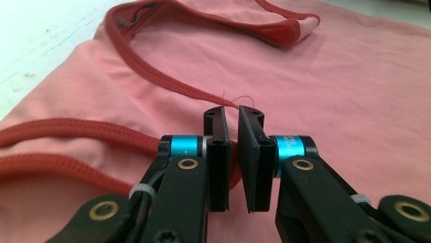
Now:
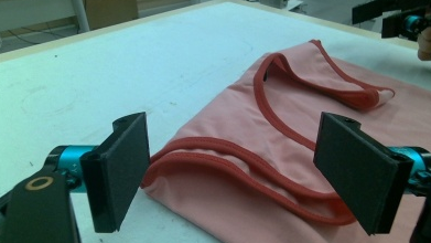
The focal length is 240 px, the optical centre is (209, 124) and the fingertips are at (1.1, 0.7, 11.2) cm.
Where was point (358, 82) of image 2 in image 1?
[280, 10]
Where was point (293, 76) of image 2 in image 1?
[194, 14]
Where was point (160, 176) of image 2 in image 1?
out of view
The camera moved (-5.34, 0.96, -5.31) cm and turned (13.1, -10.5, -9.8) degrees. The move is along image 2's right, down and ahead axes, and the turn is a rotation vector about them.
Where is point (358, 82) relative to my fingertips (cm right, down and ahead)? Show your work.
In image 1: (280, 10)
Lens distortion: small, but the parallax is too slight for a reliable depth
Depth ≈ 28.3 cm
Right of the camera ≈ 17.8 cm
Down from the camera ≈ -5.0 cm
From the fingertips = (right, down, depth) - fingertips = (17.8, -5.0, 28.3) - (1.1, 0.7, 11.2) = (16.7, -5.7, 17.1) cm
Between the fingers? no
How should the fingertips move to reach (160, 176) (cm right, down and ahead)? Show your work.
In image 1: out of view, so can't triangulate
Depth ≈ 16.0 cm
Right of the camera = (x - centre x) · depth / focal length = (160 - 209) · 16.0 / 240 = -3.3 cm
Down from the camera = (y - centre y) · depth / focal length = (176 - 124) · 16.0 / 240 = 3.5 cm
From the fingertips = (right, down, depth) - fingertips = (-3.3, 3.5, 16.0) - (1.1, 0.7, 11.2) = (-4.4, 2.8, 4.8) cm
Between the fingers? no
